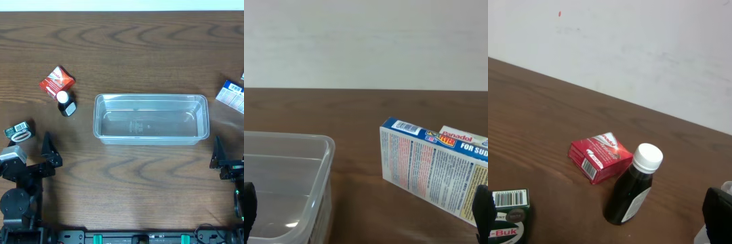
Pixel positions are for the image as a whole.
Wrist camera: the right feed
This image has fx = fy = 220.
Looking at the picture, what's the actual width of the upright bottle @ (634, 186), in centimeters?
Around 3.9 centimeters across.
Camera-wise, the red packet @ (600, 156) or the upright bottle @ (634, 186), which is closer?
The upright bottle, it seems.
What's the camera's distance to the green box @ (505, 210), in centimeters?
I'd estimate 20.1 centimeters.
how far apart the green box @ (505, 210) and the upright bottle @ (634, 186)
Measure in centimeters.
They're about 13.9 centimeters apart.
